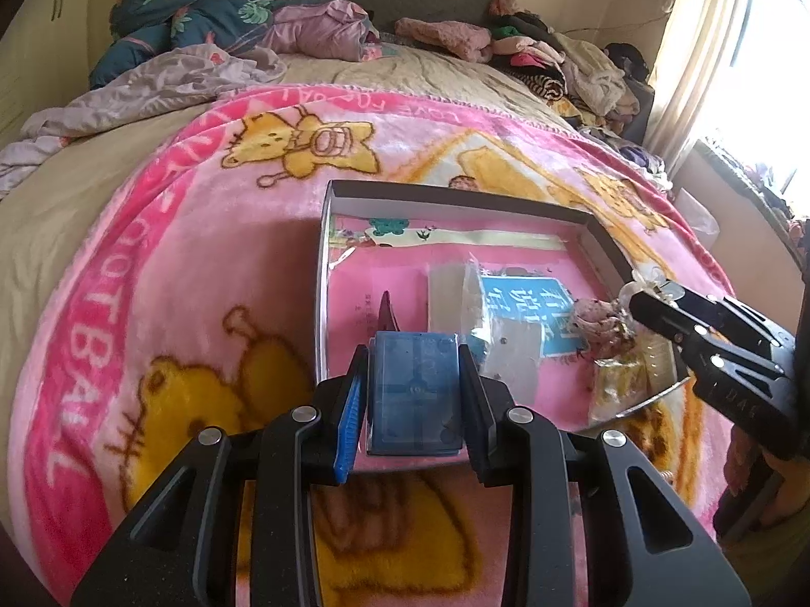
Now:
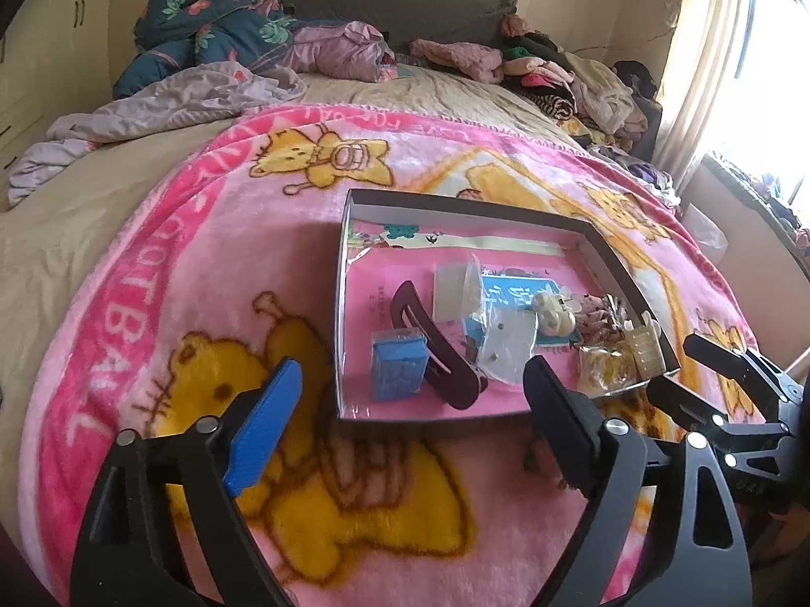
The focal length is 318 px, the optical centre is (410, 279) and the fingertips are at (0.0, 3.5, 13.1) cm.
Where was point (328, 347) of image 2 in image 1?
[309, 370]
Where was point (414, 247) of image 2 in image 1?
[404, 245]
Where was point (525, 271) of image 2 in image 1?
[526, 269]
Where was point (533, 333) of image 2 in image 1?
[539, 346]
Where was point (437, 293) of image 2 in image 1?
[432, 299]
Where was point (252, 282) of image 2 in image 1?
[222, 294]
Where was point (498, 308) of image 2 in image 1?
[500, 317]
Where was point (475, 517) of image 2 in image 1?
[480, 551]
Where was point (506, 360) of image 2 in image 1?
[511, 380]
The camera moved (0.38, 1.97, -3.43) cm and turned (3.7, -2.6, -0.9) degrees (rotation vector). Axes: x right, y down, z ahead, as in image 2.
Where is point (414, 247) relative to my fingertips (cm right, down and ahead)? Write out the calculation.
In image 1: (404, 245)
Lens distortion: small
Without the rotation = (404, 245) rotated by (-3.7, 2.6, 0.9) degrees = (419, 266)
Shift in y = 266 - 247 = 19 px
Pixels from centre = 266 - 279 = -13 px
Depth = (focal length · move down - pixels from centre · move ahead) / shift = (318 · 1.97 - (-13) · (-3.43)) / 19 = (626.46 - 44.59) / 19 = 581.87 / 19 = 30.6 cm
Right of the camera = (x - centre x) · depth / focal length = (414 - 410) · 30.6 / 318 = 0.4 cm
Down from the camera = (y - centre y) · depth / focal length = (247 - 279) · 30.6 / 318 = -3.1 cm
From the fingertips = (right, down, depth) - fingertips = (0.4, -3.1, 30.6) - (0.0, 3.5, 13.1) = (0.4, -6.6, 17.5) cm
Is that point where the fingertips would close? no
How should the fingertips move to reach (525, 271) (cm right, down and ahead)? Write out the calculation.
In image 1: (526, 269)
Lens distortion: small
Without the rotation = (526, 269) rotated by (-3.7, 2.6, 0.9) degrees = (543, 292)
Shift in y = 292 - 271 = 21 px
Pixels from centre = 292 - 279 = 13 px
Depth = (focal length · move down - pixels from centre · move ahead) / shift = (318 · 1.97 - 13 · (-3.43)) / 21 = (626.46 - (-44.59)) / 21 = 671.05 / 21 = 32.0 cm
Right of the camera ≈ 12.1 cm
Down from the camera ≈ -0.9 cm
From the fingertips = (right, down, depth) - fingertips = (12.1, -0.9, 32.0) - (0.0, 3.5, 13.1) = (12.1, -4.4, 18.9) cm
Is that point where the fingertips would close? no
